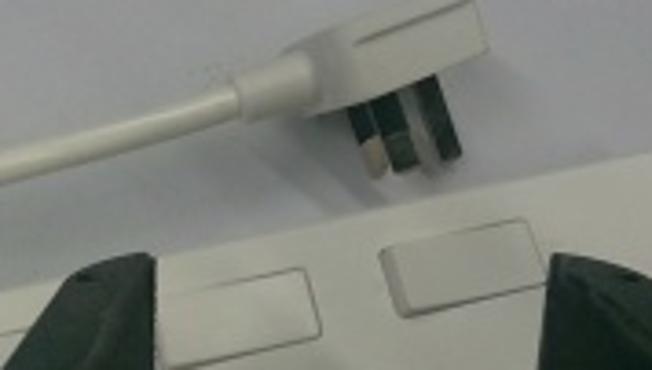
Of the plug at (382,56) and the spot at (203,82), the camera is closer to the plug at (382,56).
